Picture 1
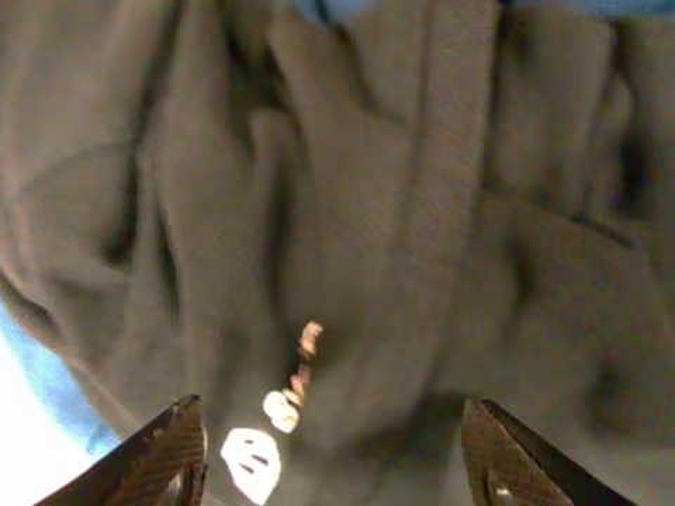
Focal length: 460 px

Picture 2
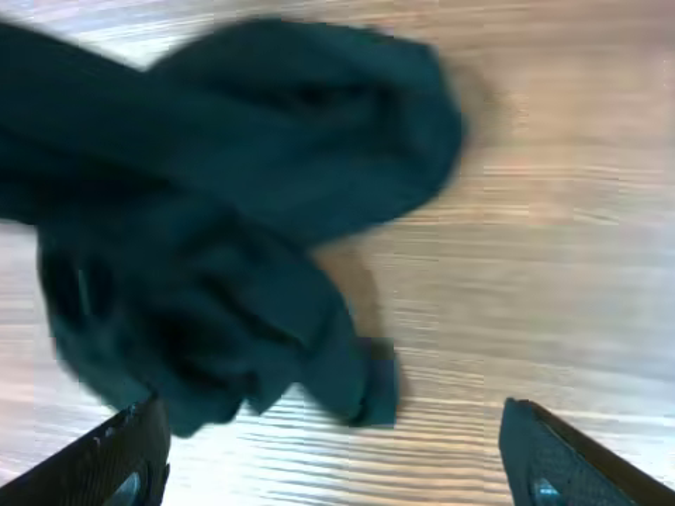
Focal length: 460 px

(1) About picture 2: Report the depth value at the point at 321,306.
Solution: Approximately 31.4 centimetres.
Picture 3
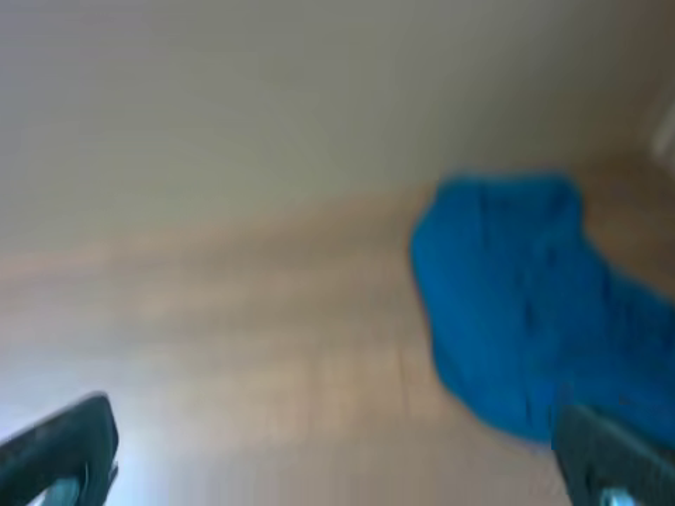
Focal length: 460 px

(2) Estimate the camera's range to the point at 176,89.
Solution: About 59.2 centimetres.
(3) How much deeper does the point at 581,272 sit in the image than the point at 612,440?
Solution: About 50.0 centimetres.
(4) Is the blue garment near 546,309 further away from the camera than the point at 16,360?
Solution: No.
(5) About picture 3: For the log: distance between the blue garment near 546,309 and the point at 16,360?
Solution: roughly 70.3 centimetres
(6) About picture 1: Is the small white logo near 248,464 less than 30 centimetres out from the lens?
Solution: Yes.
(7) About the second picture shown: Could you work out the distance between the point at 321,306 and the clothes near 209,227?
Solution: It's about 9.7 centimetres.
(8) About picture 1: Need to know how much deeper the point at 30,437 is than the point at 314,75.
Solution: Around 10.4 centimetres, I think.
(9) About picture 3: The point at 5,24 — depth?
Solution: It's 51.5 centimetres away.
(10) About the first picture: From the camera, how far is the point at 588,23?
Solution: I'd say 10.1 centimetres.
